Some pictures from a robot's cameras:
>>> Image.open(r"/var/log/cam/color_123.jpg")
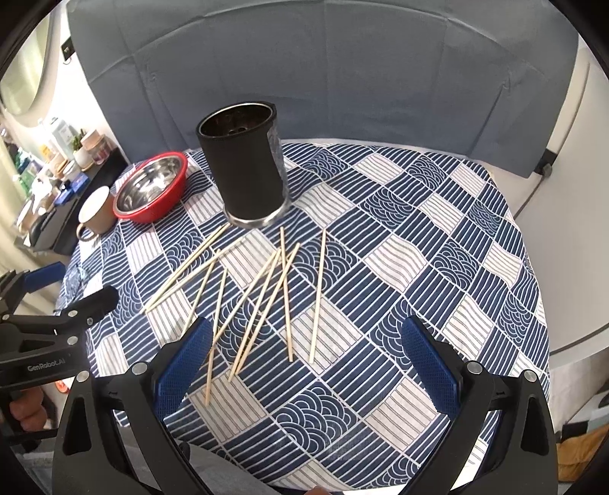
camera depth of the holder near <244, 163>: 26.4 cm.
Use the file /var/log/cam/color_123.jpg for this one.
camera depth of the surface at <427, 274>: 30.3 cm.
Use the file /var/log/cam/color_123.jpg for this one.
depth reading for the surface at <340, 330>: 27.1 cm.
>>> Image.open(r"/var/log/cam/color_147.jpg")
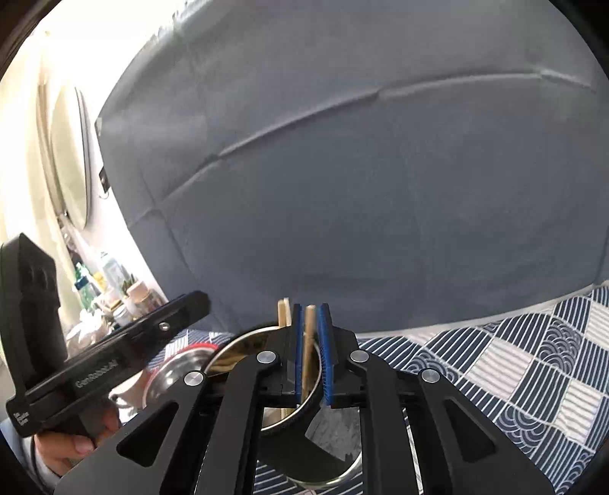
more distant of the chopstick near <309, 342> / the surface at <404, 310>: The surface at <404, 310>.
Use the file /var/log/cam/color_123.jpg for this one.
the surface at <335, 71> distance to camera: 32.7 cm.
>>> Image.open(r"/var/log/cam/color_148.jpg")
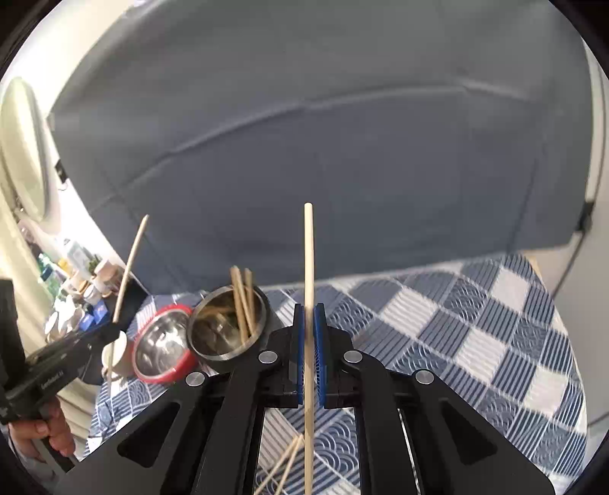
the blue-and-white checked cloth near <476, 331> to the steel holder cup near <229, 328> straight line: 37.2 cm.
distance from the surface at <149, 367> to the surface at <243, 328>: 28.3 cm.
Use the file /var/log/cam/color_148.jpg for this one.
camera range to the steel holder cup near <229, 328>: 28.6 cm.
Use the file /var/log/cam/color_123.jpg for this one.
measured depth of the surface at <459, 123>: 36.4 cm.
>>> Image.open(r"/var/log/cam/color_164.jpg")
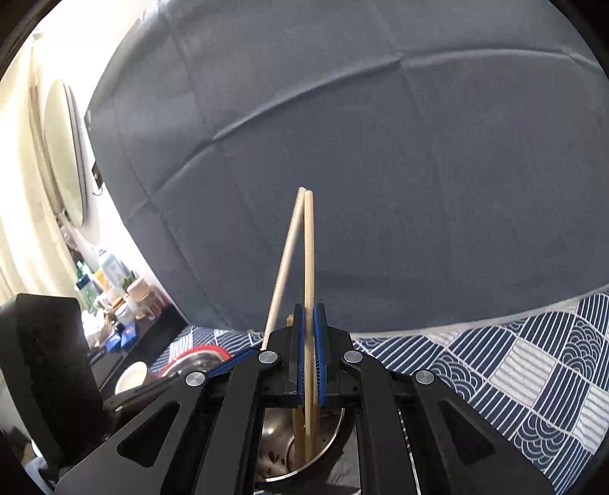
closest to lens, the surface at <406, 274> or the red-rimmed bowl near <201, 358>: The surface at <406, 274>.
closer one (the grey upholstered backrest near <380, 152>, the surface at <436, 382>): The surface at <436, 382>.
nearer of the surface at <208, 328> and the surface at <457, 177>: The surface at <457, 177>.
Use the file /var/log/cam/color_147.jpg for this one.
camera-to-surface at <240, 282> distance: 38.2 cm.
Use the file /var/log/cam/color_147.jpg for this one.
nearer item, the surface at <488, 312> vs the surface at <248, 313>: The surface at <488, 312>.
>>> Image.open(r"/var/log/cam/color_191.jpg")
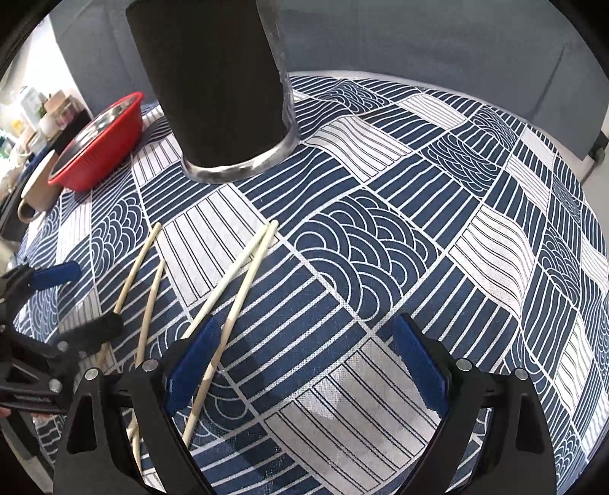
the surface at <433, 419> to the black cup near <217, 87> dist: 23.0 cm.
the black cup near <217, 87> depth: 11.2 cm.
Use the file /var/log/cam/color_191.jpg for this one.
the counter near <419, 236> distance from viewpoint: 14.1 cm.
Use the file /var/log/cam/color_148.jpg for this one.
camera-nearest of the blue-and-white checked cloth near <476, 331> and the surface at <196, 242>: The blue-and-white checked cloth near <476, 331>.
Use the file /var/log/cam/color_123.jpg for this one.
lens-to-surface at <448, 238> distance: 33.1 cm.
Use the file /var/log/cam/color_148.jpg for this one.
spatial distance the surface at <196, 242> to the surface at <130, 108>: 28.6 cm.
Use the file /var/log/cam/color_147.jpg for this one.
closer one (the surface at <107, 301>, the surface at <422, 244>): The surface at <422, 244>.
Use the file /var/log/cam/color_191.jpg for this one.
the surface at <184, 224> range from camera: 15.9 cm.
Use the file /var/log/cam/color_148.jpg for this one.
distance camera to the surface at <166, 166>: 31.5 cm.
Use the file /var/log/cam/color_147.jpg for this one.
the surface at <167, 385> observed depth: 31.9 cm.
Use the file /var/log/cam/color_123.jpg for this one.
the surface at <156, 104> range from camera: 37.8 cm.
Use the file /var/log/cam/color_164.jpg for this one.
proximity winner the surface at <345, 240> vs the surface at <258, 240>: The surface at <345, 240>.
